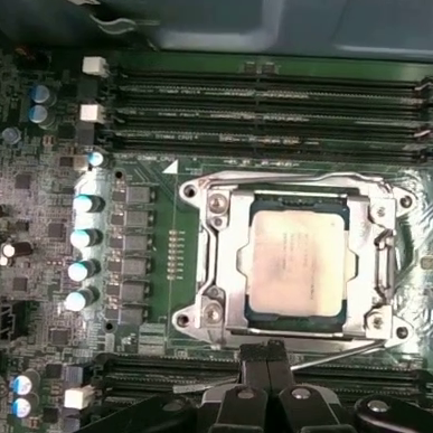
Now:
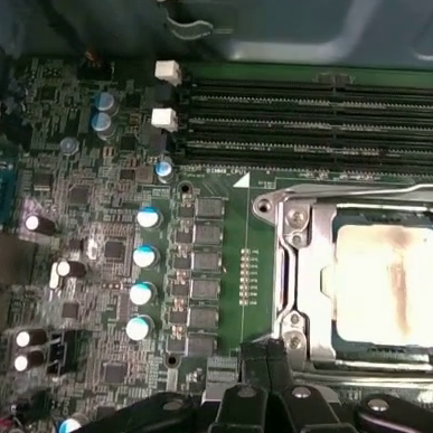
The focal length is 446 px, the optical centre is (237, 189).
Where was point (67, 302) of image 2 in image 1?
[17, 277]
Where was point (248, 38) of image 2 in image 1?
[176, 29]
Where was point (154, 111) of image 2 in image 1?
[83, 107]
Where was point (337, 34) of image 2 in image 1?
[257, 26]
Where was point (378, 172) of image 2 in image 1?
[297, 159]
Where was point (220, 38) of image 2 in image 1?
[150, 29]
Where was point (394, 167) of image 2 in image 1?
[312, 154]
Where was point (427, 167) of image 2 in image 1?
[343, 154]
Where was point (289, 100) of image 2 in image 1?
[216, 89]
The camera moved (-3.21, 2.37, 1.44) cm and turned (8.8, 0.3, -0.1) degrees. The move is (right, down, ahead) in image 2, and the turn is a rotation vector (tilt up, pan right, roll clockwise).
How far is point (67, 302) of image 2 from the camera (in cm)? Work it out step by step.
Same point in image 1: (17, 277)
Lens distortion: small
With the camera's turn undone = (17, 277) rotated by (-8.8, -0.3, 0.1) degrees = (4, 351)
Shift in x = 4 - 67 = -63 px
Pixels from centre = 4 - 237 = -233 px
Depth = (focal length × move right - pixels from centre × move ahead) / shift = (446 × (-3.21) - (-233) × 1.44) / (-63) = (-1431.66 - (-335.52)) / (-63) = -1096.14 / (-63) = 17.4 cm
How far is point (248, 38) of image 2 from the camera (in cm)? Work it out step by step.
Same point in image 1: (176, 29)
Lens distortion: small
With the camera's turn undone = (176, 29) rotated by (-8.8, -0.3, 0.1) degrees = (176, 103)
Shift in x = 176 - 248 = -72 px
Pixels from centre = 176 - 237 = -61 px
Depth = (focal length × move right - pixels from centre × move ahead) / shift = (446 × (-3.21) - (-61) × 1.44) / (-72) = (-1431.66 - (-87.84)) / (-72) = -1343.82 / (-72) = 18.7 cm
